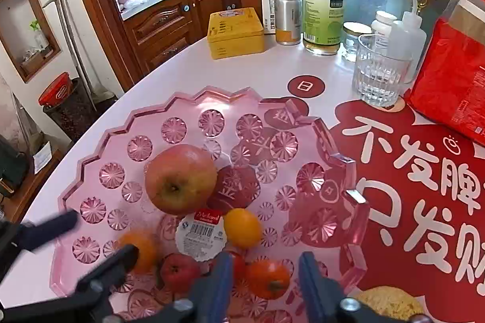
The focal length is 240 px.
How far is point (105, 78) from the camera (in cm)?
99.4
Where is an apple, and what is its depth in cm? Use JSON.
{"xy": [181, 179], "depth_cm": 19.5}
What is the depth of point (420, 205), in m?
0.23
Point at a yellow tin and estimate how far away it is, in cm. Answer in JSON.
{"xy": [235, 34], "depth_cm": 35.8}
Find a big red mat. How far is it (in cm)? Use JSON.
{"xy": [435, 200], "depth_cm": 23.0}
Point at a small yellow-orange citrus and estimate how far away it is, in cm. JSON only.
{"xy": [242, 228], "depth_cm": 19.8}
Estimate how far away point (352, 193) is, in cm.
16.5
